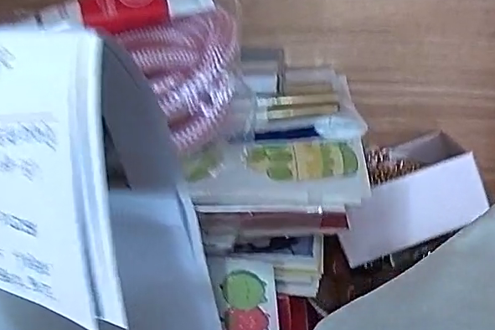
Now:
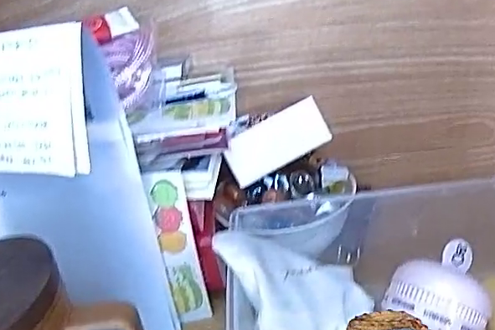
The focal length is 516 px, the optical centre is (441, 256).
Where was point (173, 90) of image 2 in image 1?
[264, 114]
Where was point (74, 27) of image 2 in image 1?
[87, 32]
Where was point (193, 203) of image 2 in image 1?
[285, 300]
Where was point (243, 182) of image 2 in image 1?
[355, 261]
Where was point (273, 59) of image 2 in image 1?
[403, 72]
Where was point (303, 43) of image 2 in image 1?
[448, 57]
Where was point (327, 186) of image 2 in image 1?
hidden
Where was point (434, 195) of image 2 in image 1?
out of view
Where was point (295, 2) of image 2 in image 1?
out of view
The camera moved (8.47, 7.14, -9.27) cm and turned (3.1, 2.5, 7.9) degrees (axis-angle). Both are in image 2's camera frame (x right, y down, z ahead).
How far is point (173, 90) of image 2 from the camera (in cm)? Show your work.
In image 1: (264, 114)
Lens distortion: too large to triangulate
Depth by eye ≈ 28.9 cm
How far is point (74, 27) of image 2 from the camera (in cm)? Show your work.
In image 1: (87, 32)
Lens distortion: too large to triangulate
Depth by eye ≈ 16.0 cm
